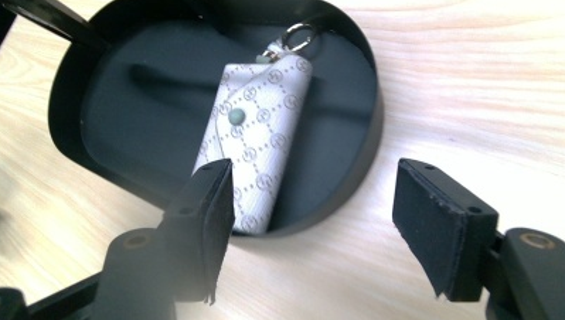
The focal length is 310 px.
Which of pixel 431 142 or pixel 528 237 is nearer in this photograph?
pixel 528 237

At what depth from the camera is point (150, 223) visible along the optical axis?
228mm

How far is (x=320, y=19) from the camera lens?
19.9cm

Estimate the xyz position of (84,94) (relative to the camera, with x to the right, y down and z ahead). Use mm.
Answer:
(-196, -65, 306)

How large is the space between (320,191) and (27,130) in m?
0.345

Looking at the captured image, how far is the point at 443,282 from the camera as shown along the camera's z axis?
7.6cm

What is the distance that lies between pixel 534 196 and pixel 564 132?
0.033 metres

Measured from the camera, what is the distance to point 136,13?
290 millimetres

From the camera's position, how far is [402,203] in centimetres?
10.0

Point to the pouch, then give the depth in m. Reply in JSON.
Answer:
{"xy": [261, 142], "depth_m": 0.176}

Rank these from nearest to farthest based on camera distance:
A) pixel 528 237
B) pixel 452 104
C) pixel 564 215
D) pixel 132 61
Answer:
pixel 528 237 < pixel 564 215 < pixel 452 104 < pixel 132 61

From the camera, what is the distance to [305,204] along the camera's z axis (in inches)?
7.12

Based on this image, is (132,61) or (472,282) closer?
(472,282)

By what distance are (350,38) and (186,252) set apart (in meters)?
0.167

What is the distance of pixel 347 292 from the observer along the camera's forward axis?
16.0 cm

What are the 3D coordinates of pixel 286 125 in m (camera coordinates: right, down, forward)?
(0.003, -0.020, 0.177)

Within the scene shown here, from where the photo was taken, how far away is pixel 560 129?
13.9 centimetres
